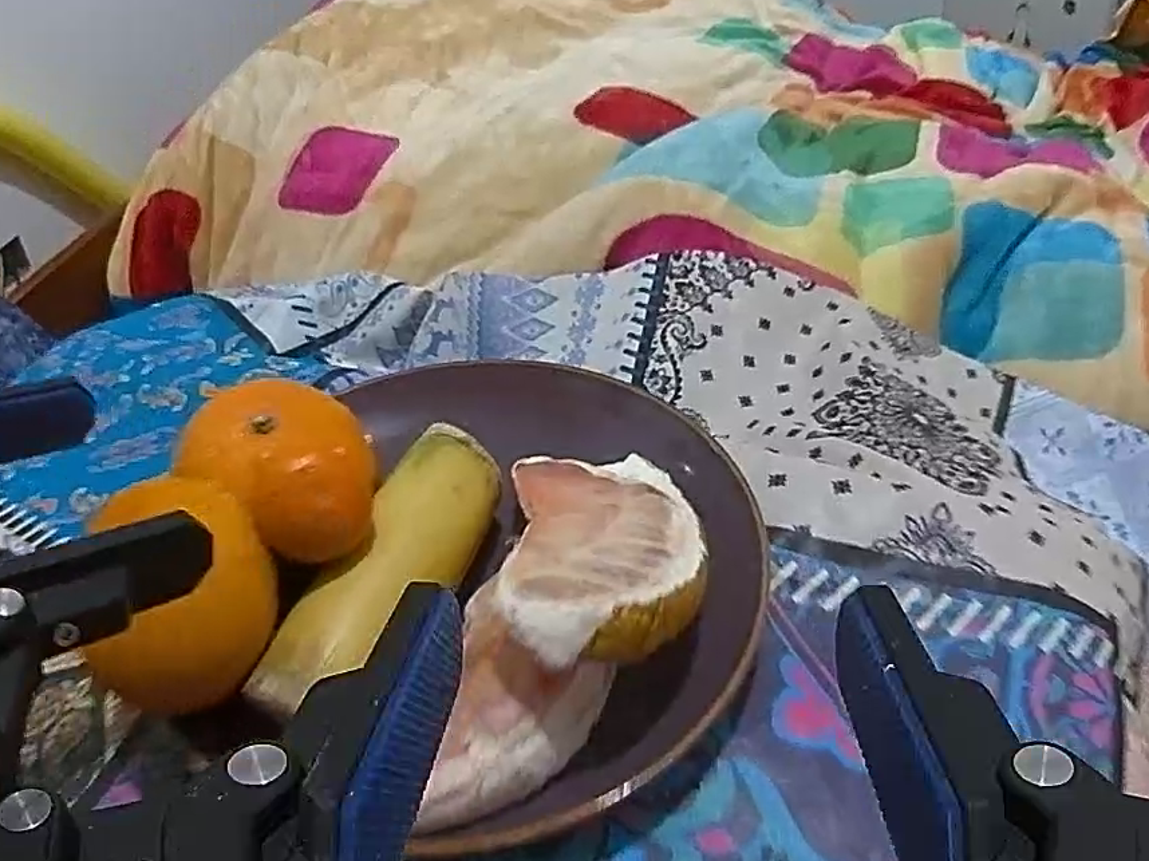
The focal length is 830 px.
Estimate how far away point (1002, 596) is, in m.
0.241
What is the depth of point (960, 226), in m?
0.484
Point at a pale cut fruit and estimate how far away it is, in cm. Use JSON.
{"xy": [603, 577], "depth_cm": 19.1}
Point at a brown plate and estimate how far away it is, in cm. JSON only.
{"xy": [514, 407], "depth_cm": 31.1}
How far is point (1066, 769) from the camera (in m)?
0.071
